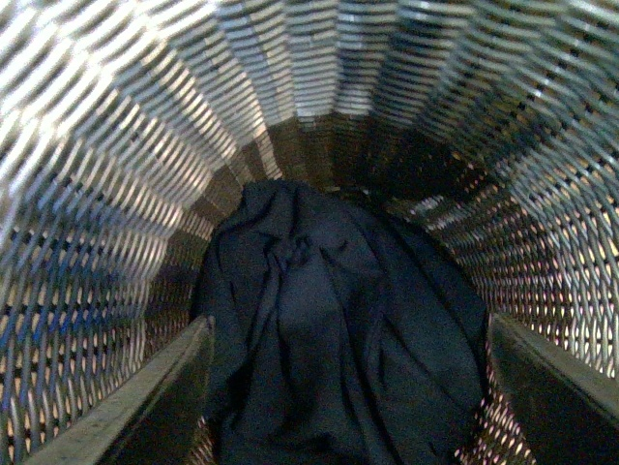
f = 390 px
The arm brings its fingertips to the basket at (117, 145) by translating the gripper 0.119 meters to the left, 0.005 meters up and 0.141 meters forward.
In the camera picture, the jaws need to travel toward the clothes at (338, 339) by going down.
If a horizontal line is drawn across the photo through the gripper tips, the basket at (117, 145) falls above it.
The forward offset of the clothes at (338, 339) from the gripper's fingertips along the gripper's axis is 0.143 meters.
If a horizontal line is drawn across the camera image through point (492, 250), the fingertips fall below it.
